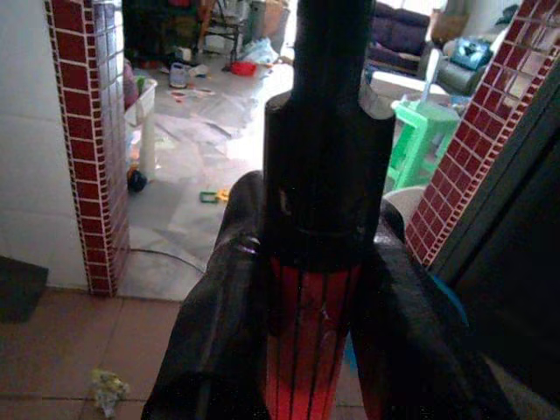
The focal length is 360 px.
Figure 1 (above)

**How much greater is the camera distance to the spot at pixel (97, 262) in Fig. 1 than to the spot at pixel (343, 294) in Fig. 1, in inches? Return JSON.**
{"value_in": 32.2}

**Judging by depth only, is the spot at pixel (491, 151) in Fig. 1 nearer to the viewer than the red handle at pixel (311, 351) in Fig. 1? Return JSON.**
{"value": false}

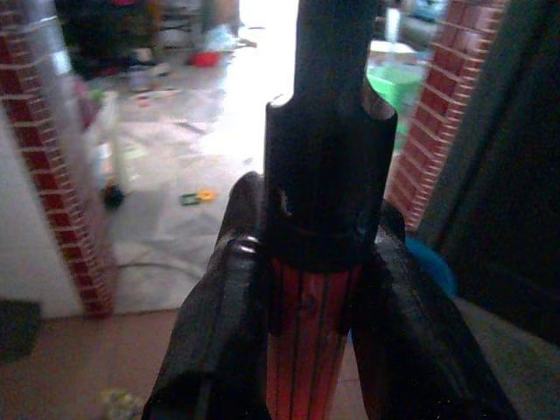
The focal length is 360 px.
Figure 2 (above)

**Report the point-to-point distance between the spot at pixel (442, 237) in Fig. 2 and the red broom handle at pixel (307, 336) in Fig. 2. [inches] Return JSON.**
{"value_in": 43.7}

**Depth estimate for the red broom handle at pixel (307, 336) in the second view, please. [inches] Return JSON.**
{"value_in": 3.2}

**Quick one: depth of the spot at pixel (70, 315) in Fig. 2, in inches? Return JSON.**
{"value_in": 37.5}

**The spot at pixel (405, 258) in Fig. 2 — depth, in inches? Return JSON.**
{"value_in": 2.9}

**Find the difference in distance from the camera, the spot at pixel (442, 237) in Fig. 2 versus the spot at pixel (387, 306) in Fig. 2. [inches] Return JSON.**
{"value_in": 40.0}

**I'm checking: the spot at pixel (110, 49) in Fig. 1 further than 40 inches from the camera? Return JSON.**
{"value": false}

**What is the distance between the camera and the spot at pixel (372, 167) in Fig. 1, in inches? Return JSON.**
{"value_in": 2.4}

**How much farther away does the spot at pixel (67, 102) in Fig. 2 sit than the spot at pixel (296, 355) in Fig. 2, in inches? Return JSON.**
{"value_in": 26.1}

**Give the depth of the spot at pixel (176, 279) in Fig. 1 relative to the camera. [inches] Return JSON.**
{"value_in": 41.3}

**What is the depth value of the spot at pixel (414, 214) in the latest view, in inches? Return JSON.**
{"value_in": 40.6}

